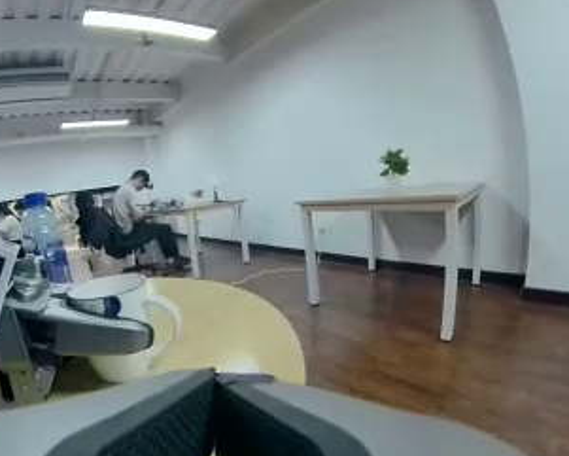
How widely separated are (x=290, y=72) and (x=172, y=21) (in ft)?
4.382

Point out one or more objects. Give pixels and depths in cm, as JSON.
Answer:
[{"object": "bottle", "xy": [42, 231], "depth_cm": 34.3}, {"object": "mug", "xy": [110, 313], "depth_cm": 19.8}]

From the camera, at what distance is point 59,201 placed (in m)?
4.477

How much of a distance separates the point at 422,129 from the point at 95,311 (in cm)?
245.8

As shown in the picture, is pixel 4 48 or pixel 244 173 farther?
pixel 244 173

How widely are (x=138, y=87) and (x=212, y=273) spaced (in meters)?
3.450

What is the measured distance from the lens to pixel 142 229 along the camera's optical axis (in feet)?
8.798

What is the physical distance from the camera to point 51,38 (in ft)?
6.269

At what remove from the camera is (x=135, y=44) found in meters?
2.531

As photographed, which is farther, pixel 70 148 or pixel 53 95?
pixel 70 148

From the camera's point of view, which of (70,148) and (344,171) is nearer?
(344,171)

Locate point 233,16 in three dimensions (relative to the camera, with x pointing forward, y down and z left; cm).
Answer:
(286.0, -247.9, 48.4)

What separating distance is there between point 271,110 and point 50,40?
2504 millimetres

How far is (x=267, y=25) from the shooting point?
274.6 centimetres

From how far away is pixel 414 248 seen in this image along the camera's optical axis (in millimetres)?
2442

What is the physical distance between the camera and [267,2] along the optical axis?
8.688ft

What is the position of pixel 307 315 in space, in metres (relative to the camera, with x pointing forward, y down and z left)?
(1.906, 0.581, -0.163)

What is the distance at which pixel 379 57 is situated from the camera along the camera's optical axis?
7.234 feet
